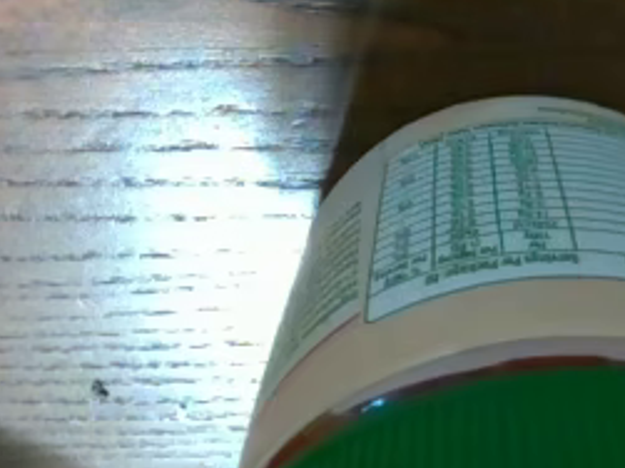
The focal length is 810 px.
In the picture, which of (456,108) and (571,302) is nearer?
(571,302)

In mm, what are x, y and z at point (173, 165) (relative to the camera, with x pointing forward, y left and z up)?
(127, 20, 10)

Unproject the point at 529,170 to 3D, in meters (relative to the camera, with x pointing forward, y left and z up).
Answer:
(0.091, -0.025, 0.007)

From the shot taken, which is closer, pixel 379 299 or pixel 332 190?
pixel 379 299

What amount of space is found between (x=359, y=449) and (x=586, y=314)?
0.02 m

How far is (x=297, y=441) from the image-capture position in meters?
0.07

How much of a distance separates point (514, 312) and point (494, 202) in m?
0.02

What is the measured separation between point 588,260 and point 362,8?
5.2 cm

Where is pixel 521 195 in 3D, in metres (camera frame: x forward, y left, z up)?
(0.086, -0.023, 0.004)

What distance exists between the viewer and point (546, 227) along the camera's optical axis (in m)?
0.08

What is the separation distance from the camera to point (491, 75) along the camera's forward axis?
11.2cm

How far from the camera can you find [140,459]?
0.16 metres

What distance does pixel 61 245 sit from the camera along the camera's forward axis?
137 millimetres

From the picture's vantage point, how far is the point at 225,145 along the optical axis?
0.12m

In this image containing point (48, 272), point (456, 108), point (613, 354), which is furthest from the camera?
point (48, 272)

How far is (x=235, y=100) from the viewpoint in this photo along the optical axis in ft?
0.39

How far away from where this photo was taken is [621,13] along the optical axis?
0.10m

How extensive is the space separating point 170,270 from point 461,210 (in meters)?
0.06

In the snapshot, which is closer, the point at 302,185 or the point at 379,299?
the point at 379,299

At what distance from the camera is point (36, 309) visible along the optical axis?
5.65 inches

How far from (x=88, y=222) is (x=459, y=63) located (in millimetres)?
62

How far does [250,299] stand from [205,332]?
11 millimetres

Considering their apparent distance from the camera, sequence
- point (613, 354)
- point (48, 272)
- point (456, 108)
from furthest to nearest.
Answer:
point (48, 272), point (456, 108), point (613, 354)
